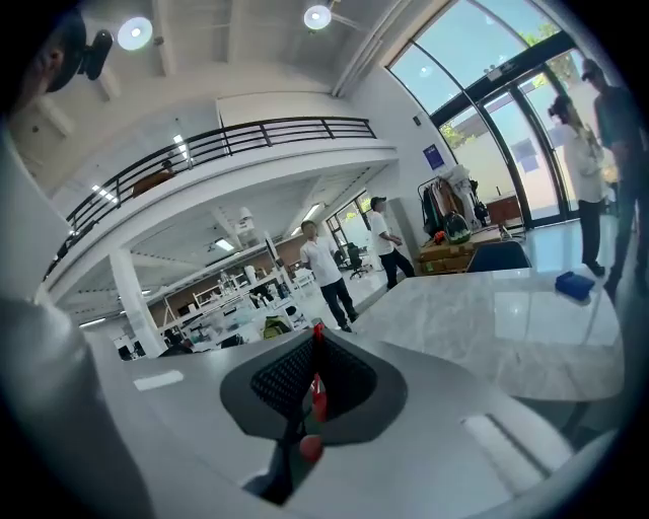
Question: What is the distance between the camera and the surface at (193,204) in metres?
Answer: 1.46

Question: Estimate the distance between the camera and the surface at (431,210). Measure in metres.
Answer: 2.43

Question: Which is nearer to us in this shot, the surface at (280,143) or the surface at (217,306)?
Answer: surface at (217,306)

